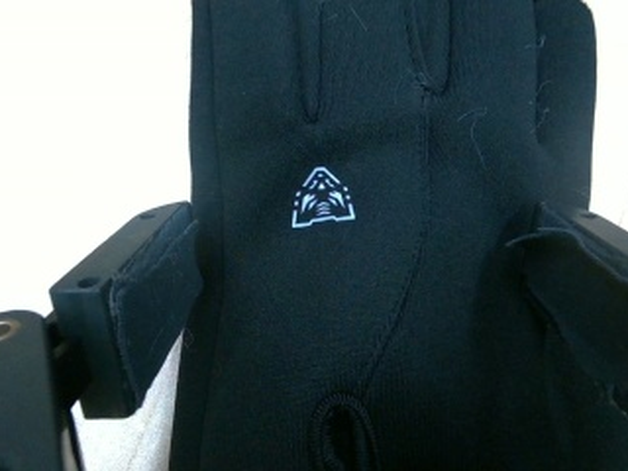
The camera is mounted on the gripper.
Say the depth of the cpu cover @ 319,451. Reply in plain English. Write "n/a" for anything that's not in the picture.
n/a
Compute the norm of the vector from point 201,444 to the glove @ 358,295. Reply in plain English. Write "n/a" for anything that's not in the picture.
Around 4.4 cm.
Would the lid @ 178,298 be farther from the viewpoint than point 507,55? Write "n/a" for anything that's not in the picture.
n/a
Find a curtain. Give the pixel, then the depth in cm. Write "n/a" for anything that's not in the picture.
n/a
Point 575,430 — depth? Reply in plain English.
It's 8.8 cm away.
